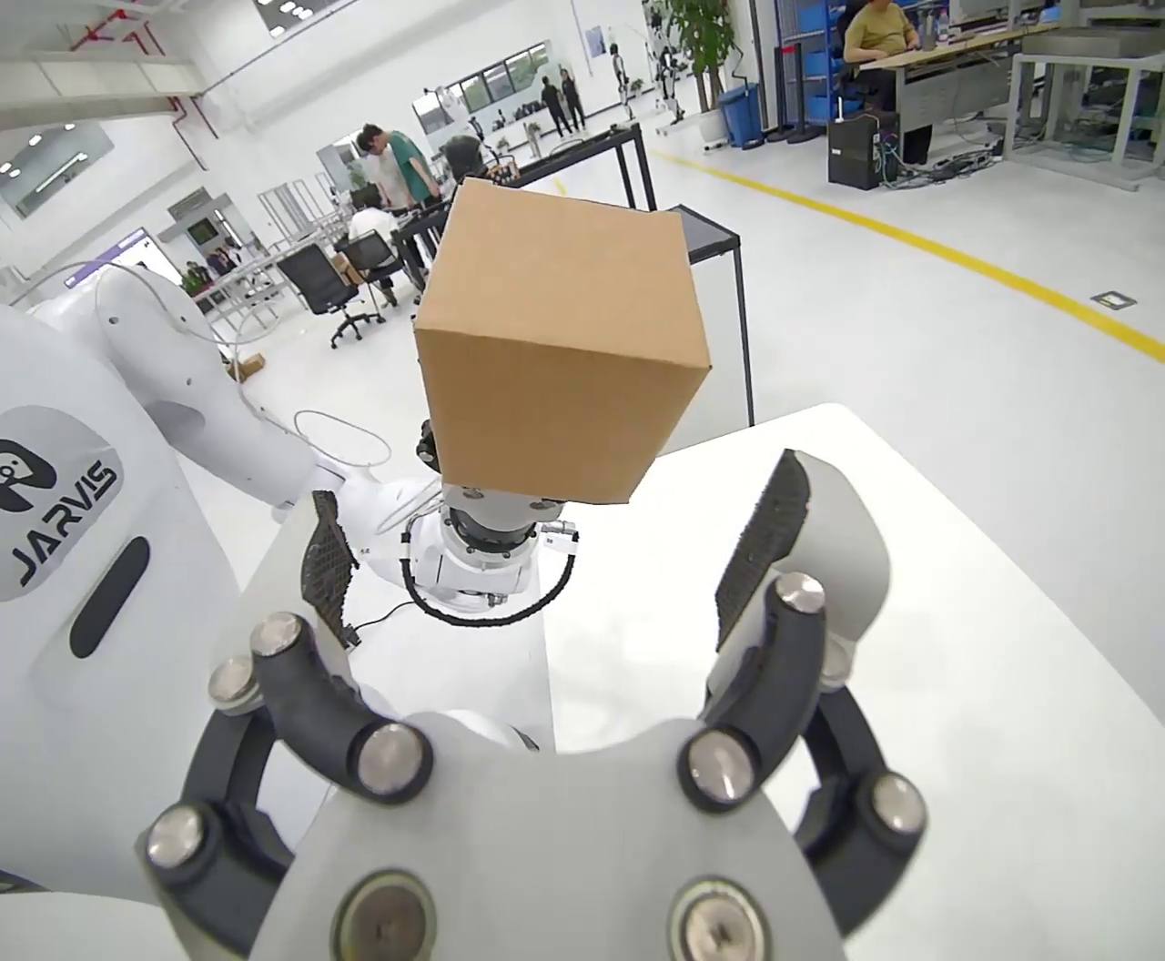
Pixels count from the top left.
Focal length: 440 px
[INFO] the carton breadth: 8.0 centimeters.
